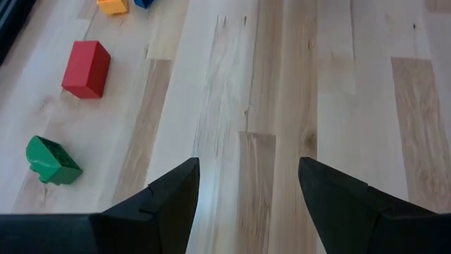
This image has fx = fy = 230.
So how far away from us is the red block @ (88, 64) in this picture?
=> Around 25.3 cm
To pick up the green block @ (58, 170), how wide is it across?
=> Around 3.4 cm
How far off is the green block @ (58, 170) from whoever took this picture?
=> Around 21.5 cm
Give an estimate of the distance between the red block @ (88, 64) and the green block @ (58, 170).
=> Around 11.8 cm
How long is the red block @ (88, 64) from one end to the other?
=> Around 6.7 cm
